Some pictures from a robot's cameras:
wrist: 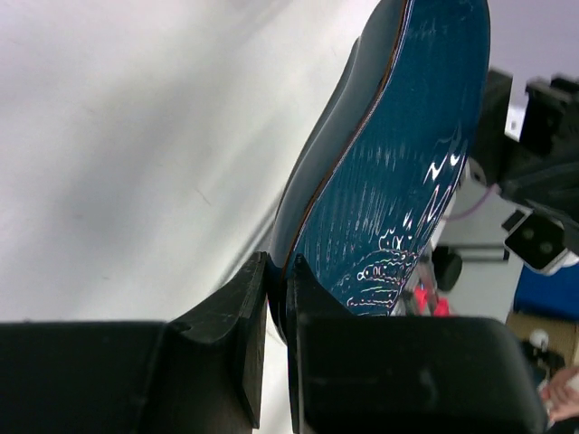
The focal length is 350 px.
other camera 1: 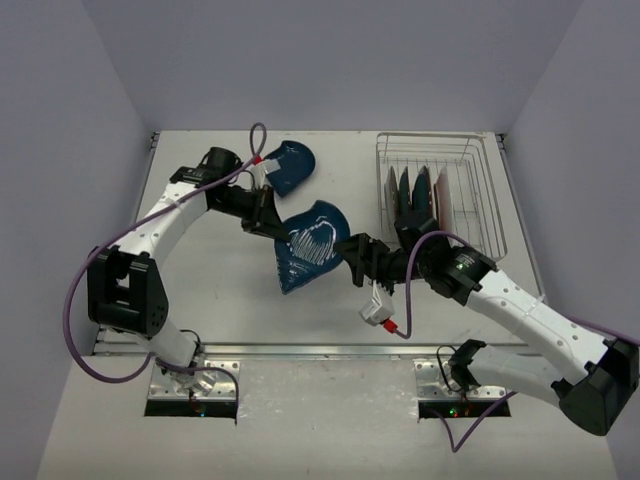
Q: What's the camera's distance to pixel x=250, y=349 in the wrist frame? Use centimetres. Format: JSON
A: {"estimate_cm": 8.7}
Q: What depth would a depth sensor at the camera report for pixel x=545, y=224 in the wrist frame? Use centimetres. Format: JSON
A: {"estimate_cm": 30.1}
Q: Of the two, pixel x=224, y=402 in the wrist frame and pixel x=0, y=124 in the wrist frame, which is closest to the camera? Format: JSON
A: {"estimate": "pixel x=224, y=402 in the wrist frame"}
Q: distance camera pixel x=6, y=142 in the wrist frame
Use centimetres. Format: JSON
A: {"estimate_cm": 22.0}
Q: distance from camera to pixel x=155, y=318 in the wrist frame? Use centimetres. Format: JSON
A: {"estimate_cm": 33.5}
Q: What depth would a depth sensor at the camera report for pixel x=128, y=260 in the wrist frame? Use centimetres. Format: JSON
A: {"estimate_cm": 30.1}
